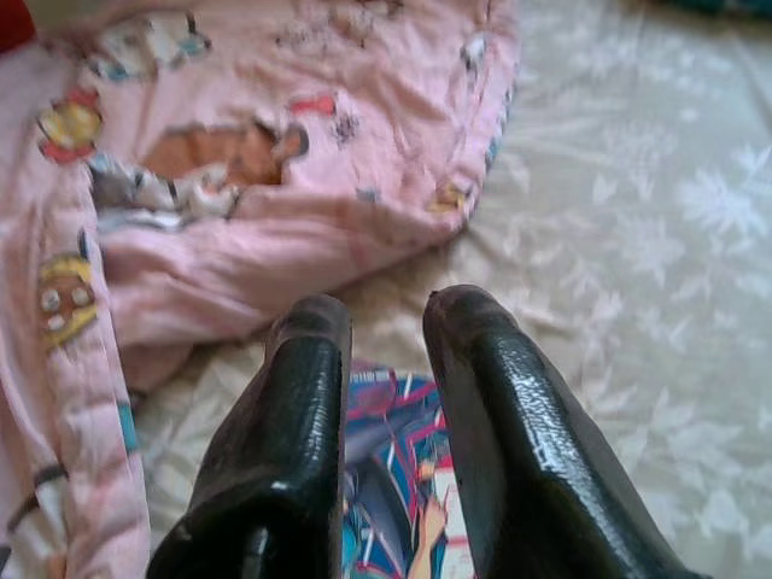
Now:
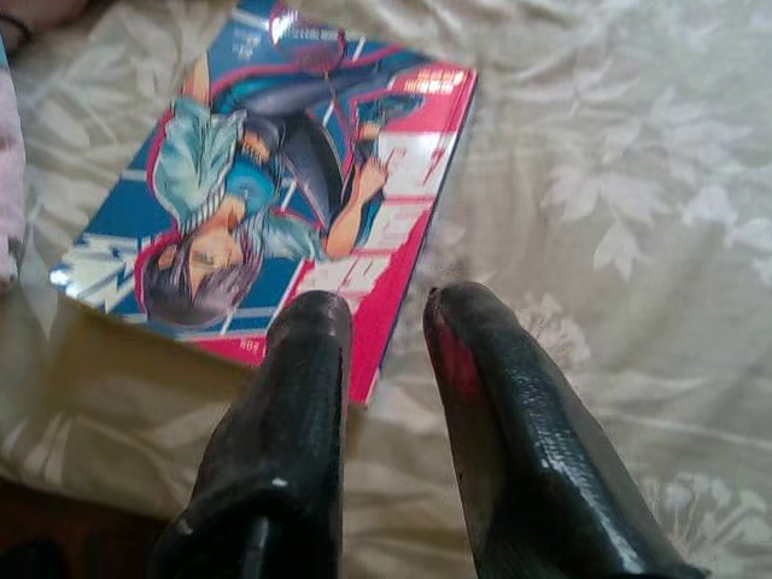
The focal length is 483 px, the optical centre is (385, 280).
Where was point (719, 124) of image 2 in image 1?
[711, 425]
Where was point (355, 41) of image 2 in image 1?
[404, 382]
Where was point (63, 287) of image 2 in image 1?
out of view
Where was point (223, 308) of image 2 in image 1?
out of view
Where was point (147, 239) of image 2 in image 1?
out of view
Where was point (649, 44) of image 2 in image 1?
[637, 349]
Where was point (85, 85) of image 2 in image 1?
[192, 444]
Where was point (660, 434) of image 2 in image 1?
out of view
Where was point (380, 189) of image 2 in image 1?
[443, 532]
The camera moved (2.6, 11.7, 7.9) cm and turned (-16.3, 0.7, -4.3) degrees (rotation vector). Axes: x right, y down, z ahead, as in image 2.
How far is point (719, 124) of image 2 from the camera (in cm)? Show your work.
Match in image 1: (711, 425)
Lens distortion: small
Without the rotation = (711, 425) rotated by (16.3, -0.7, 4.3) degrees = (681, 305)
Parallax in y = 305 − 124 = 181 px
Pixels from centre = 305 − 280 = 25 px
Depth = (focal length × move down − pixels from centre × move ahead) / parallax = (483 × 11.7 − 25 × 7.9) / 181 = (5651.1 − 197.5) / 181 = 5453.6 / 181 = 30.1 cm
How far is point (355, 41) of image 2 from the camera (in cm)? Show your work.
Match in image 1: (404, 382)
Lens distortion: small
Without the rotation = (404, 382) rotated by (16.3, -0.7, 4.3) degrees = (395, 244)
Parallax in y = 244 − 41 = 203 px
Pixels from centre = 244 − 280 = -36 px
Depth = (focal length × move down − pixels from centre × move ahead) / parallax = (483 × 11.7 − (-36) × 7.9) / 203 = (5651.1 − (-284.4)) / 203 = 5935.5 / 203 = 29.2 cm
